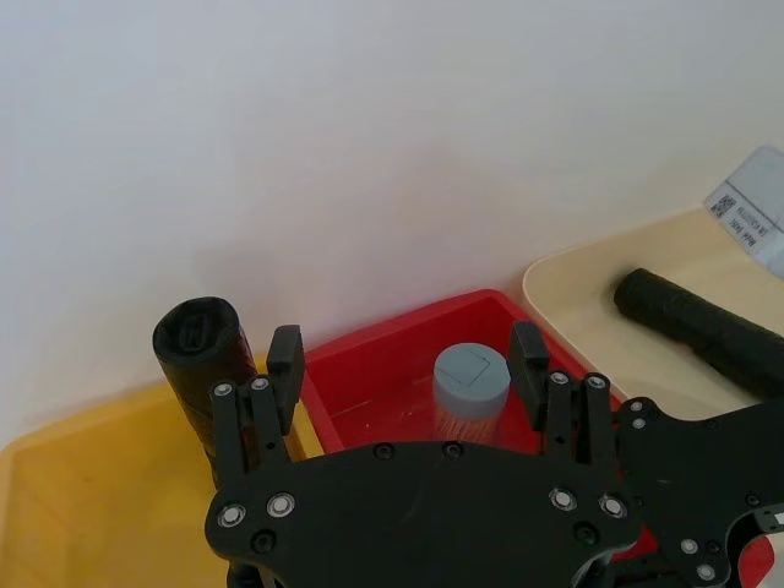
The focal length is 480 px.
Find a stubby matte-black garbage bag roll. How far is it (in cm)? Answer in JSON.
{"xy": [200, 343], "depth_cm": 23.2}
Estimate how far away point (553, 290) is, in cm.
43.6
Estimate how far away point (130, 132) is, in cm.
22.5
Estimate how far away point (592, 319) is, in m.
0.477
